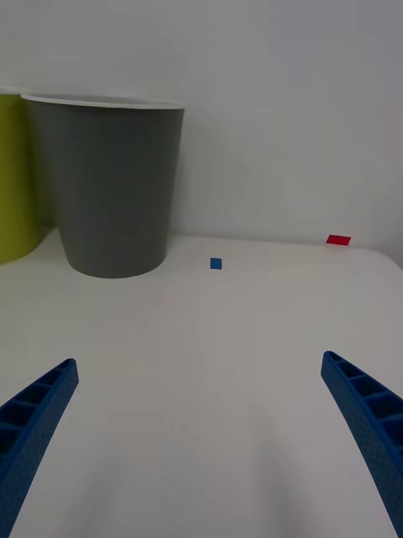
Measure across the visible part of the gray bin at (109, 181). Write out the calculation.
Physical span: about 27.9 cm
Edge pixels: (93, 276), (103, 98)
Span in the image = sqrt((103 - 93)^2 + (276 - 98)^2) = 178 px
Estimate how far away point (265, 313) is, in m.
0.433
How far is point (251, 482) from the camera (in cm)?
24.5
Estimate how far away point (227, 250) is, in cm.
58.6
